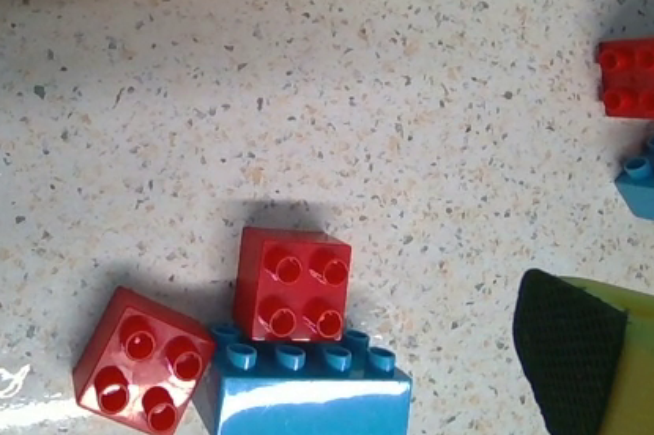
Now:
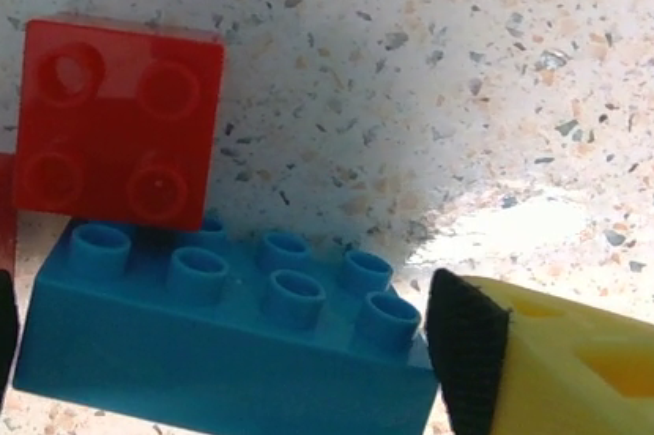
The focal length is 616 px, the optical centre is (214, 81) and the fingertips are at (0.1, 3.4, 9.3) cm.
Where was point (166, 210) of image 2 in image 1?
[335, 332]
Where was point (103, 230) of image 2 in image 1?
[291, 346]
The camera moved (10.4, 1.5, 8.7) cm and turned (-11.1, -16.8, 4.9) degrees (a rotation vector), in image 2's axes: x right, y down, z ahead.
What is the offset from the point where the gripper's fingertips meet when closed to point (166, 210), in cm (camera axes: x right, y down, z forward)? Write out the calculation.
In image 1: (335, 332)
Lens distortion: small
Corrected for the turn = (335, 332) rotated by (11.1, 16.8, -4.9) degrees = (545, 201)
Parallax in x = 545 - 166 = 379 px
Pixels from centre = 545 - 214 = 331 px
Depth = (focal length · move right - pixels from centre · move ahead) / parallax = (616 · 10.4 - 331 · 8.7) / 379 = (6406.4 - 2879.7) / 379 = 3526.7 / 379 = 9.3 cm
Right of the camera = (x - centre x) · depth / focal length = (166 - 214) · 9.3 / 616 = -0.7 cm
Down from the camera = (y - centre y) · depth / focal length = (210 - 81) · 9.3 / 616 = 1.9 cm
Offset = (right, down, depth) - fingertips = (-0.7, 1.9, 9.3) - (0.1, 3.4, 9.3) = (-0.8, -1.5, 0.0) cm
If I closed now, would that point be between the fingertips? maybe
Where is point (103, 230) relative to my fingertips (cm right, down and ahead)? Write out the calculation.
In image 1: (291, 346)
Lens distortion: small
Corrected for the turn = (291, 346) rotated by (11.1, 16.8, -4.9) degrees = (495, 214)
Parallax in x = 495 - 103 = 392 px
Pixels from centre = 495 - 214 = 281 px
Depth = (focal length · move right - pixels from centre · move ahead) / parallax = (616 · 10.4 - 281 · 8.7) / 392 = (6406.4 - 2444.7) / 392 = 3961.7 / 392 = 10.1 cm
Right of the camera = (x - centre x) · depth / focal length = (103 - 214) · 10.1 / 616 = -1.8 cm
Down from the camera = (y - centre y) · depth / focal length = (230 - 81) · 10.1 / 616 = 2.4 cm
Offset = (right, down, depth) - fingertips = (-1.8, 2.4, 10.1) - (0.1, 3.4, 9.3) = (-1.9, -1.0, 0.8) cm
If I closed now, would that point be between the fingertips? maybe
